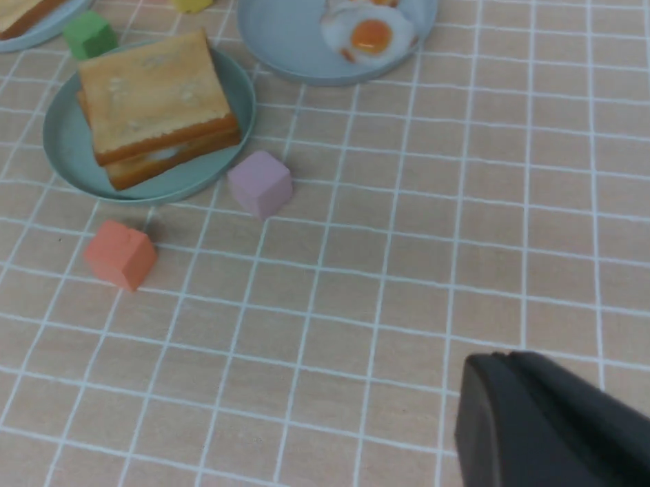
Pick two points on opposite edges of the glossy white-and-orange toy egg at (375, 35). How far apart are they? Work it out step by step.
Physical size ≈ 9.1 cm
Edges: (320, 22), (414, 45)
Size in pixels = √((414 - 320)² + (45 - 22)²) = 97 px
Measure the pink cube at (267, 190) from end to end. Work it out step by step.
Physical size ≈ 4.7 cm
Edges: (240, 163), (282, 205)
Size in pixels = √((282 - 240)² + (205 - 163)²) = 59 px
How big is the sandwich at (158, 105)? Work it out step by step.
Physical size ≈ 11.1 cm
Edges: (91, 130), (219, 83)
Size in pixels = √((219 - 91)² + (130 - 83)²) = 136 px
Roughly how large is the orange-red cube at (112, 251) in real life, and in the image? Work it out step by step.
Physical size ≈ 4.9 cm
Edges: (91, 242), (151, 268)
Size in pixels = √((151 - 91)² + (268 - 242)²) = 65 px
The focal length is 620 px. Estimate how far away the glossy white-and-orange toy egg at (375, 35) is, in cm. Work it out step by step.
Depth = focal length × physical size / size in pixels = 620 × 9.1 / 97 = 58.2 cm
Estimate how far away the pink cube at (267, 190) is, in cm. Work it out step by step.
Depth = focal length × physical size / size in pixels = 620 × 4.7 / 59 = 49.4 cm
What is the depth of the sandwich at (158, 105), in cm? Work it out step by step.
Depth = focal length × physical size / size in pixels = 620 × 11.1 / 136 = 50.6 cm
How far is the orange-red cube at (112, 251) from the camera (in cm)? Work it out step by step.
Depth = focal length × physical size / size in pixels = 620 × 4.9 / 65 = 46.7 cm
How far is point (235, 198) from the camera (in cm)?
50.5
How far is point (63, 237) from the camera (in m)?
0.517
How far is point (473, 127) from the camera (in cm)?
52.1
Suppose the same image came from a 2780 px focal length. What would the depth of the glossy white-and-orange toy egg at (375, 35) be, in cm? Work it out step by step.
Depth = focal length × physical size / size in pixels = 2780 × 9.1 / 97 = 260.8 cm
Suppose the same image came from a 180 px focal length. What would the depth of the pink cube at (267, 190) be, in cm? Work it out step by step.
Depth = focal length × physical size / size in pixels = 180 × 4.7 / 59 = 14.3 cm
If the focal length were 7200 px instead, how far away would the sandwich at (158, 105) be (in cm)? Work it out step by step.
Depth = focal length × physical size / size in pixels = 7200 × 11.1 / 136 = 587.6 cm
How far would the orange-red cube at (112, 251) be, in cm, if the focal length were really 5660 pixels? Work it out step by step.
Depth = focal length × physical size / size in pixels = 5660 × 4.9 / 65 = 426.7 cm
